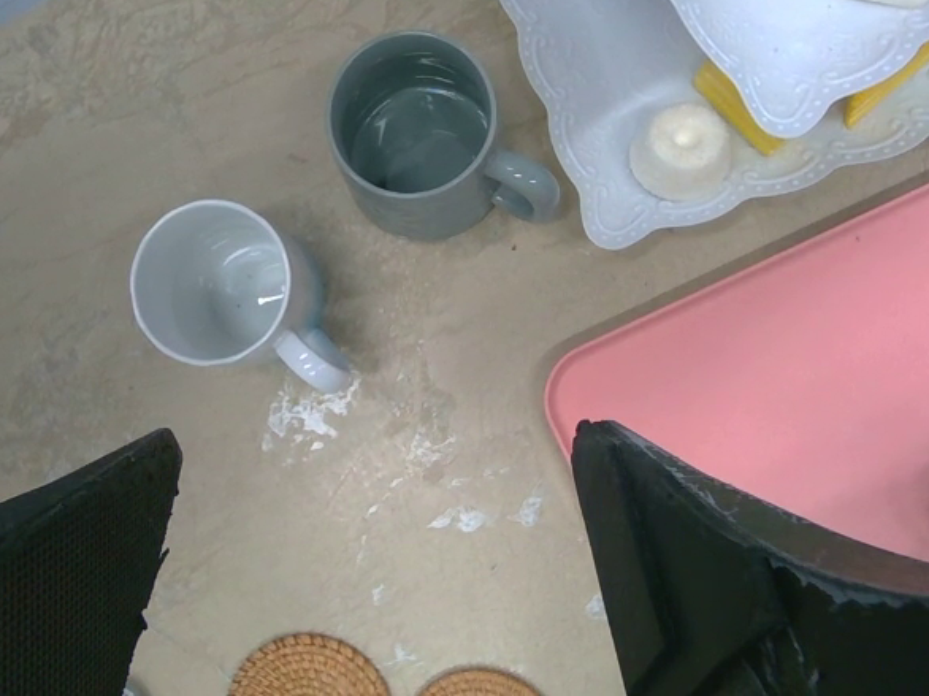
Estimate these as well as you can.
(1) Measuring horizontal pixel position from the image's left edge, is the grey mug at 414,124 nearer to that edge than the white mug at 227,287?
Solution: no
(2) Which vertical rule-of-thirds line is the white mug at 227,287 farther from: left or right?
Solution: right
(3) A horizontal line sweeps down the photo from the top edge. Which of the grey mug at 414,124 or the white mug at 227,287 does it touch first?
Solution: the grey mug
